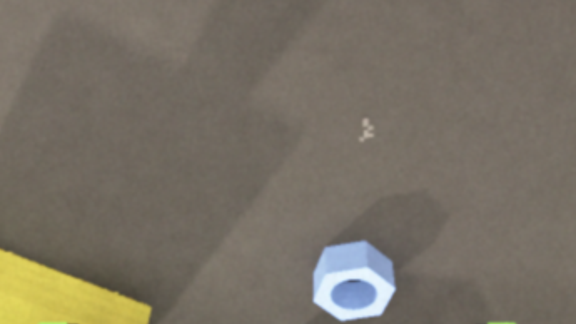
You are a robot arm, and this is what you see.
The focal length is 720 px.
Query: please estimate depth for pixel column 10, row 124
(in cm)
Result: 11.5
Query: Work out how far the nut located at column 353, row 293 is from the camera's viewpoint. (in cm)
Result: 13.5
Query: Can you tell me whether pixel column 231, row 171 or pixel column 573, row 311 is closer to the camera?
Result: pixel column 231, row 171
